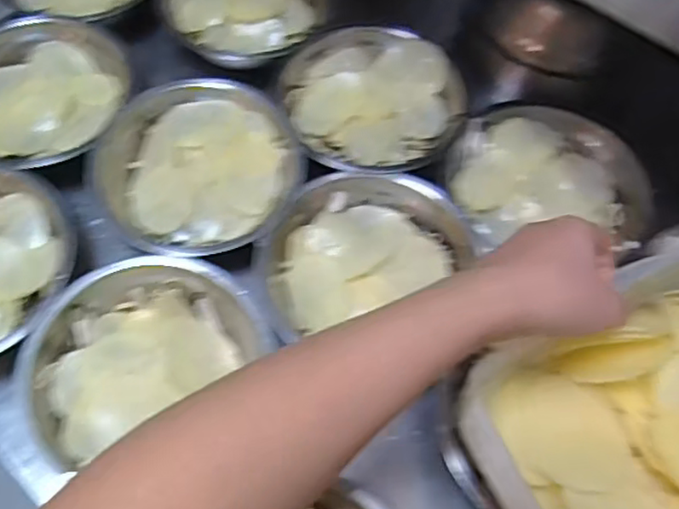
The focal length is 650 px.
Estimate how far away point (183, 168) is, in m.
0.60
